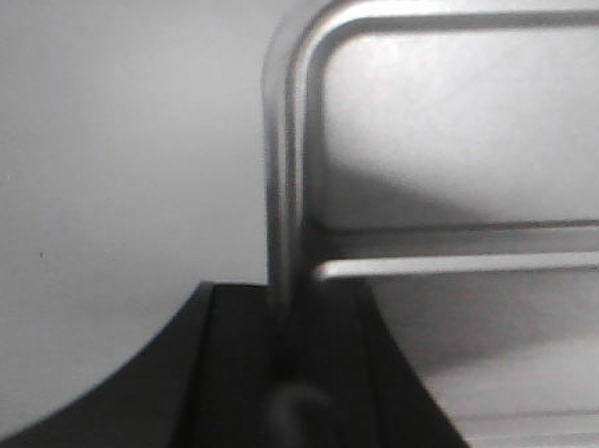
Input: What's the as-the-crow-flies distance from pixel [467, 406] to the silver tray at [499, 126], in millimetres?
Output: 65 mm
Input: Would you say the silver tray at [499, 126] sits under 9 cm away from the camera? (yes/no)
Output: No
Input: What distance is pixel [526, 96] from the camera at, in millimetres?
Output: 132 mm
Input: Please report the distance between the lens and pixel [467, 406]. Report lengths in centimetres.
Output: 15.5 cm
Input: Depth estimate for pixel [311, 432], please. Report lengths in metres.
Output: 0.079 m
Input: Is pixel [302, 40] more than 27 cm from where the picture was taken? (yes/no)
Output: No
